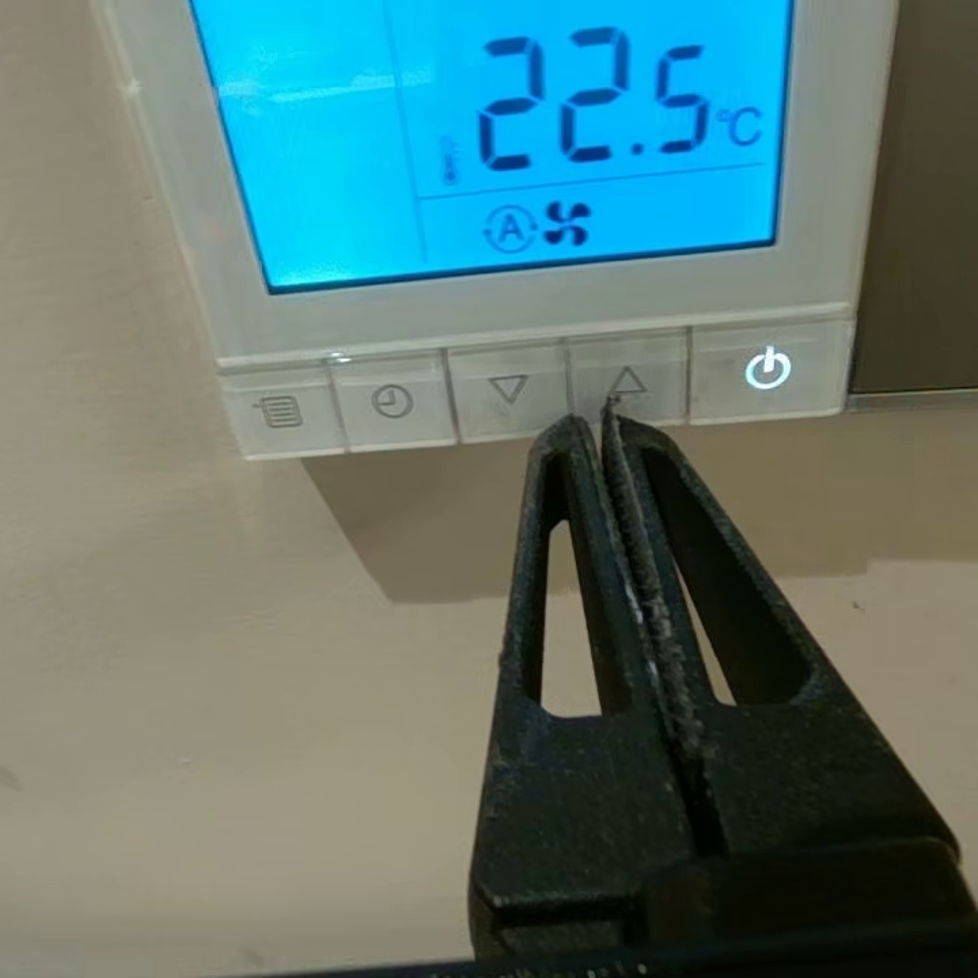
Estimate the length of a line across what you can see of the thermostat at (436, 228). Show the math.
True size ≈ 8.7 cm
Endpoints: (177, 228), (864, 228)
Size in the image = 864 - 177 = 687 px
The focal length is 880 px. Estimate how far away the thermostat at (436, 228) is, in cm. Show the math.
Distance from the camera = focal length * true size / size in the image = 880 * 8.7 / 687 = 11.1 cm
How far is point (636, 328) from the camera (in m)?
0.117
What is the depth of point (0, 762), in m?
0.210
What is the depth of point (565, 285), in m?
0.115
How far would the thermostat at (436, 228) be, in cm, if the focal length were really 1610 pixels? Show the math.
Distance from the camera = focal length * true size / size in the image = 1610 * 8.7 / 687 = 20.4 cm
